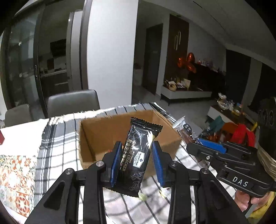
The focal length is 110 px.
distance from the spot at (53, 144) to the black cheese cracker packet located at (138, 155) is roughly 17.2 inches
Taking the open cardboard box located at (96, 138) as the reference, the spot at (214, 141) is farther away by 7.6 inches.
The actual distance between the spot at (73, 121) and the open cardboard box located at (96, 138) is close to 11.4 inches.
The black cheese cracker packet located at (138, 155) lies at roughly 4.4 inches from the camera.
